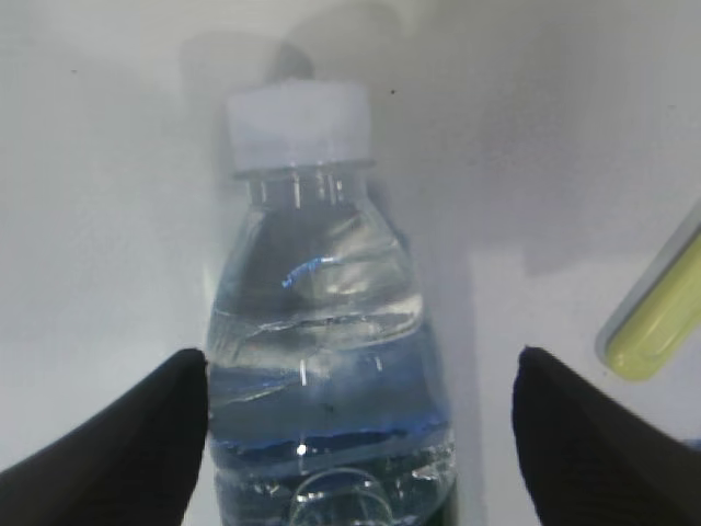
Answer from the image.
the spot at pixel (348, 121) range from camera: 11.3 centimetres
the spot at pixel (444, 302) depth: 16.4 centimetres
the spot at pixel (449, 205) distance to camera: 15.8 centimetres
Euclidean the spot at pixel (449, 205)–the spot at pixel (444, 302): 3.0 centimetres
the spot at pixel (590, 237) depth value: 16.2 centimetres
